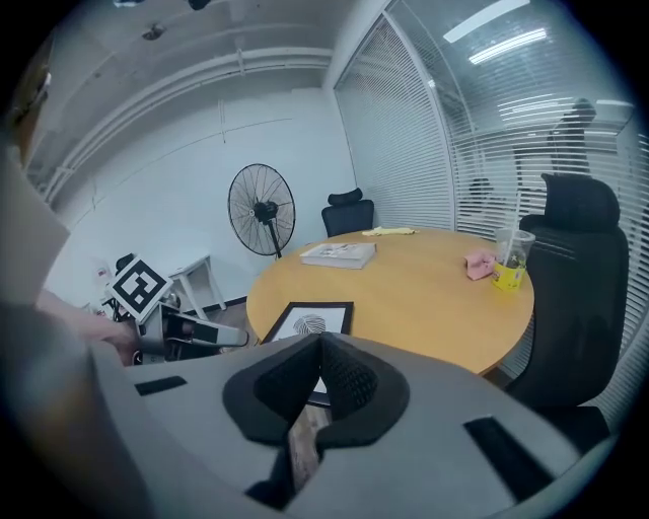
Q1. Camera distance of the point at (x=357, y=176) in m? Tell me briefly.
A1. Estimated at 1.57 m.

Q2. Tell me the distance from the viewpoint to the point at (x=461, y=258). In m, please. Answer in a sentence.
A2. I'd estimate 0.39 m.

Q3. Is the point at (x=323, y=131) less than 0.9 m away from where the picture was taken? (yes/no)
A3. no

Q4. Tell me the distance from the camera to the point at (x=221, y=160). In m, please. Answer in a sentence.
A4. Its depth is about 1.43 m.

